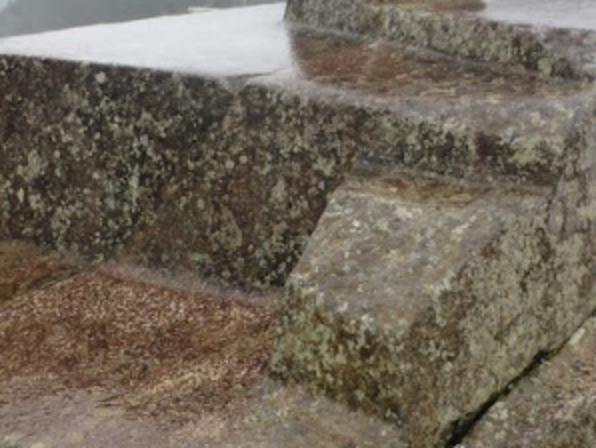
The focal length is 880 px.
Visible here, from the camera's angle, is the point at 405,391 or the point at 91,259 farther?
the point at 91,259

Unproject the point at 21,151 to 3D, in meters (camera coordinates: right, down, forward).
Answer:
(-0.95, -0.25, 3.07)

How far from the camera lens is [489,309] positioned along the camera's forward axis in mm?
2140

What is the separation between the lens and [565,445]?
7.13 ft

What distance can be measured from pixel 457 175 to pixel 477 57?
2.06 feet

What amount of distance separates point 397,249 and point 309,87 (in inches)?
26.6

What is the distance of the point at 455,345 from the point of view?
6.83 ft

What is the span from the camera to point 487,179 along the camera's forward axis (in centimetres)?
233

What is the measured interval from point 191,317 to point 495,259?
3.16ft

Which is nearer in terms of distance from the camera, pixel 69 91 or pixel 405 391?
pixel 405 391

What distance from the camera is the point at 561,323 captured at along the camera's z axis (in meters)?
2.36

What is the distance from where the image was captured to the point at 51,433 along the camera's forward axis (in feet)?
7.12

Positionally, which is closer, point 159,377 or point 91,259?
point 159,377

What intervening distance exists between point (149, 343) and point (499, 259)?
1.02 m

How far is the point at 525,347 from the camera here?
226 cm

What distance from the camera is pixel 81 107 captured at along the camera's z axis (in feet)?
9.56

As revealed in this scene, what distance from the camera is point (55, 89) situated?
9.66ft

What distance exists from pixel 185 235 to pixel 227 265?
0.18m

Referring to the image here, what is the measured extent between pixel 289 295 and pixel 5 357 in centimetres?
86

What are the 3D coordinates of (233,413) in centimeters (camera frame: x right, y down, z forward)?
(-15, 44, 217)

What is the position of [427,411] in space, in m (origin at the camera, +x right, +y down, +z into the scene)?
(0.29, 0.42, 2.06)
